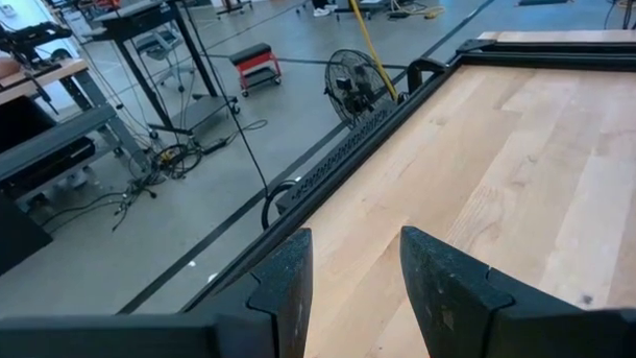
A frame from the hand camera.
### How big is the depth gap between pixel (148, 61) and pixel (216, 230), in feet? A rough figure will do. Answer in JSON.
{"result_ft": 6}

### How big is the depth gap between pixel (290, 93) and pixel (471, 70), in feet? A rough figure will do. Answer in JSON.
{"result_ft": 8}

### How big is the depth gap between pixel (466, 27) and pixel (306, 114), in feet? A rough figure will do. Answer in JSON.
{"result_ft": 2}

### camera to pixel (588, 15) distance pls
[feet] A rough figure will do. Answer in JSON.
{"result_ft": 9}

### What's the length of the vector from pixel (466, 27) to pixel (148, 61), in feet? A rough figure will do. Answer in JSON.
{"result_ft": 11}

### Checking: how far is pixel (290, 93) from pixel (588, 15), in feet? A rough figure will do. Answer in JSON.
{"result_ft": 8}

